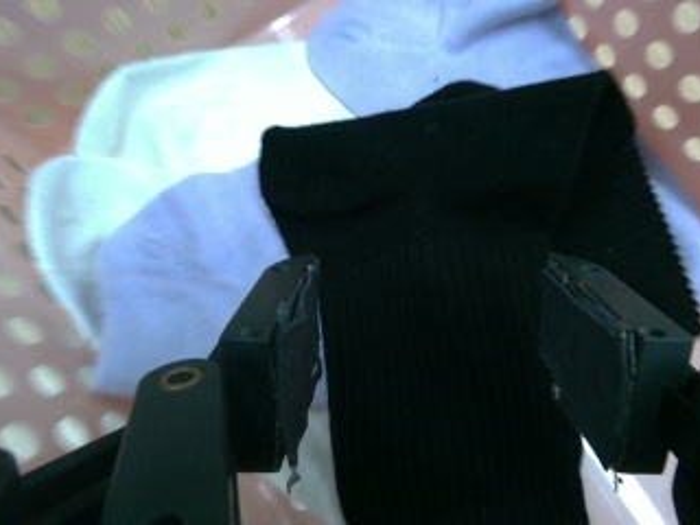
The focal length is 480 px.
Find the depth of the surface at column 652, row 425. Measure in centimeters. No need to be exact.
~7 cm
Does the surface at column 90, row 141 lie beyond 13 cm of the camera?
yes
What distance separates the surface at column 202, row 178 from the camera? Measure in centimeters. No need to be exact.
~18 cm
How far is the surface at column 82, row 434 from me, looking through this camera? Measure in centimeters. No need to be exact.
~12 cm
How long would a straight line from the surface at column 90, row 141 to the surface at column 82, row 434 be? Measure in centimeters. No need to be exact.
~11 cm
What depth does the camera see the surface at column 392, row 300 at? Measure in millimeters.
~134 mm
